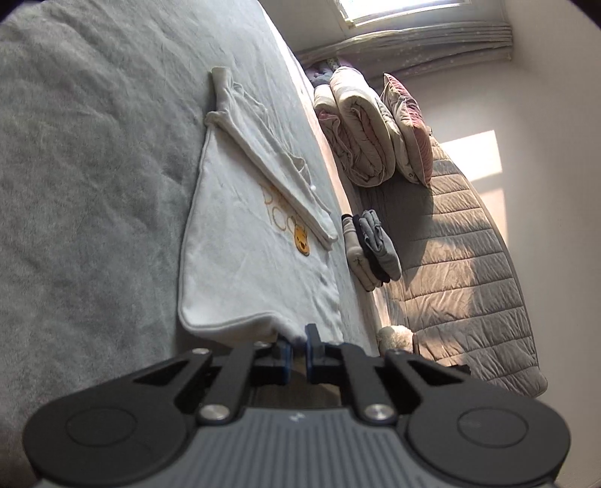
Operator: Depth estimate for the surface at column 279, row 132, please. I need it in meters.
Robot: 0.506 m
Operator: Camera distance of the pillow at column 412, row 134, in meters?
Robot: 1.132 m
Operator: Does the camera see the white T-shirt at column 248, row 255 at a greater distance than the quilted headboard at column 469, row 270?
Robot: no
